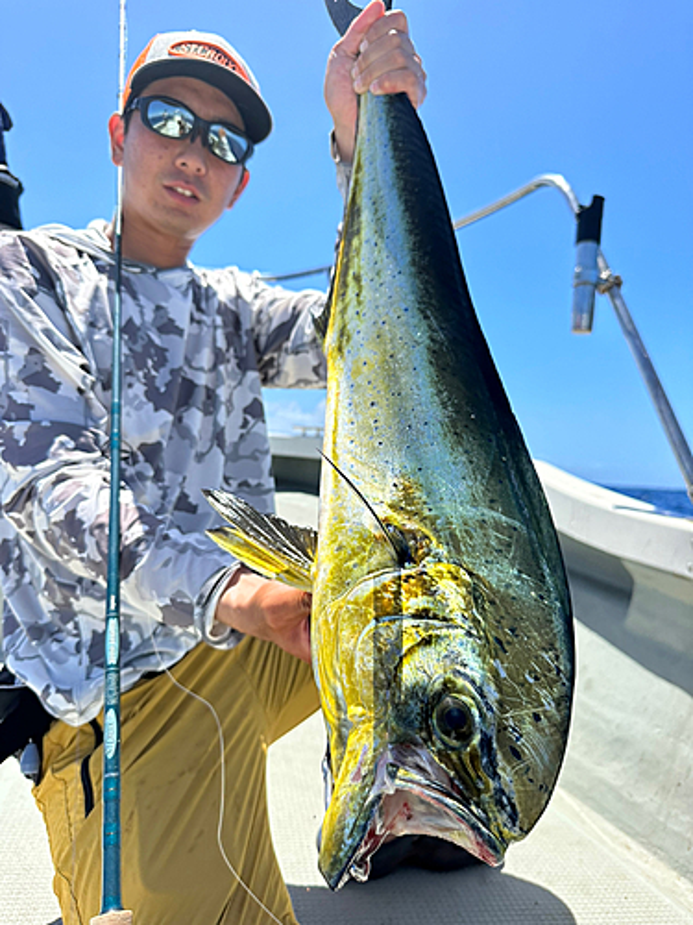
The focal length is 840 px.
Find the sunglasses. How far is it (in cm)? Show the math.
Pixel: (191, 128)
Opposite edges: (132, 102), (252, 152)
Span in pixels = √((252 − 132)² + (152 − 102)²) = 130 px
True span ≈ 13.5 cm
Depth = focal length × true span / span in pixels = 840 × 13.5 / 130 = 87.2 cm
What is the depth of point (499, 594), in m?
0.46
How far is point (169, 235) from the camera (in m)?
0.93
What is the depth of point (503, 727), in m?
0.41
